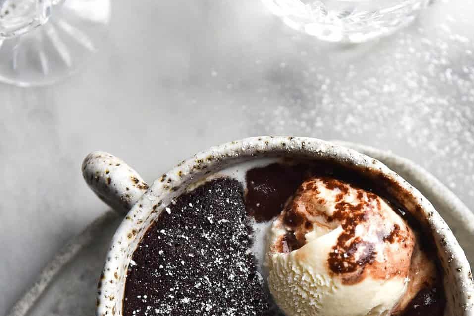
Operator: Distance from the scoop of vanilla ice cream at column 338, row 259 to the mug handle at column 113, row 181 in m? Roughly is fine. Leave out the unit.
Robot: 0.07
